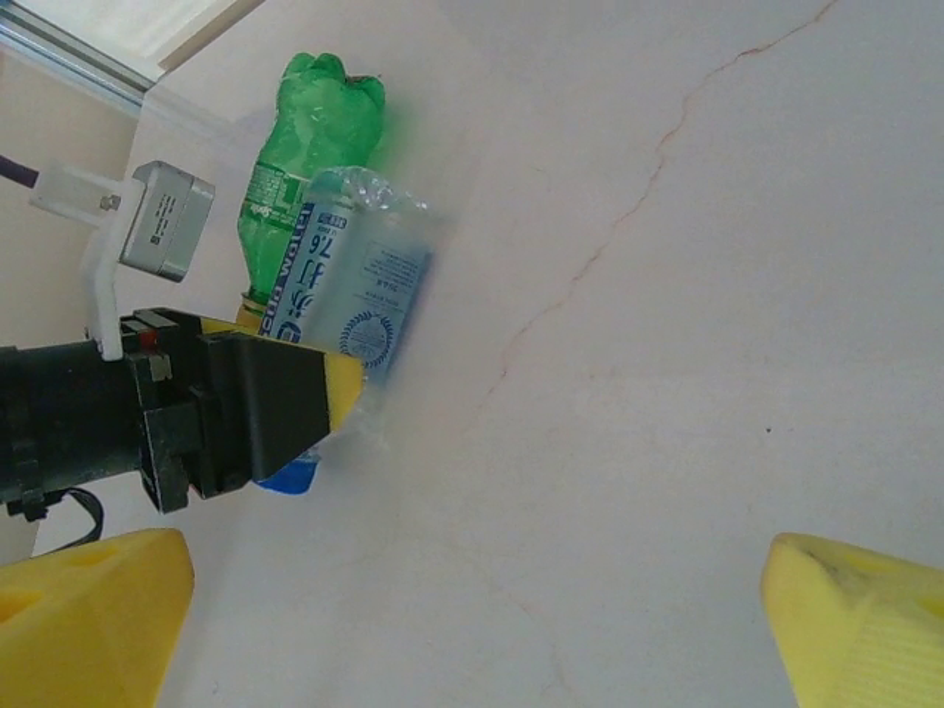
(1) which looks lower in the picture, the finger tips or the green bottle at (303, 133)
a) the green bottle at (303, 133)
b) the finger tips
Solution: b
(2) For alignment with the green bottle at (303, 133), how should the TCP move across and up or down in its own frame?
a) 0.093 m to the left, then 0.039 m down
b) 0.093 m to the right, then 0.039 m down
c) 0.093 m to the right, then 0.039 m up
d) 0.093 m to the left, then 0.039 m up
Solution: d
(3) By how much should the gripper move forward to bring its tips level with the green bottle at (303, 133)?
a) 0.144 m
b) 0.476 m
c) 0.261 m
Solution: c
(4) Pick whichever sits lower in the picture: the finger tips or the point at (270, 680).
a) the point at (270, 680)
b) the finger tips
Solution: a
